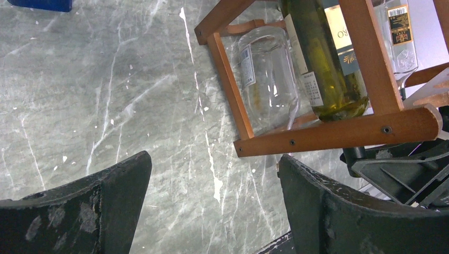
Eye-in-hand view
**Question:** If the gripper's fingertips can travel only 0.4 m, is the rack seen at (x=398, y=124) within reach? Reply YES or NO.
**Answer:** YES

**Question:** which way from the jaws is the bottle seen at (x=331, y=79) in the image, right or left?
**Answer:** right

